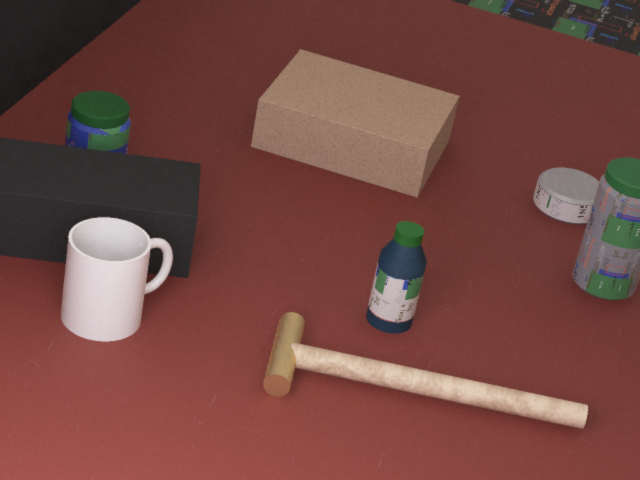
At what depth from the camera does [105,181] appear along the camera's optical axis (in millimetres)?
1731

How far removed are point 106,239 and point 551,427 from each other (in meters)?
0.487

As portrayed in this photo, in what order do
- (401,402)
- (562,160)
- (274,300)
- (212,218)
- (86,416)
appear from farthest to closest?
(562,160), (212,218), (274,300), (401,402), (86,416)

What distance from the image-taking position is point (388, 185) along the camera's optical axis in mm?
1975

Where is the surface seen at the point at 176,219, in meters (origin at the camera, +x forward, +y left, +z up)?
(1.704, 0.150, 0.021)

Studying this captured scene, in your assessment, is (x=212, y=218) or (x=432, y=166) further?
(x=432, y=166)

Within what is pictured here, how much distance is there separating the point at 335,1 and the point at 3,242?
871mm

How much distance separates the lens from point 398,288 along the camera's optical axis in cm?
169.1

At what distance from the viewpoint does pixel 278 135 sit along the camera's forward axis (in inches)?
78.30

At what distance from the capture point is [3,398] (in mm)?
1526

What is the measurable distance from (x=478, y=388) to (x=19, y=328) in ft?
1.513

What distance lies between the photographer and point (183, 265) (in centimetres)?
173.5

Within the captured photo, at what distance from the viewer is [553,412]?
1.620m

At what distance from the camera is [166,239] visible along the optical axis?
1.717 meters

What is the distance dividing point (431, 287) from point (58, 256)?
411mm

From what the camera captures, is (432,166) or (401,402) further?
(432,166)

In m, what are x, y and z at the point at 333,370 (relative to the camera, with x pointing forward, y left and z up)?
(1.626, -0.013, -0.130)
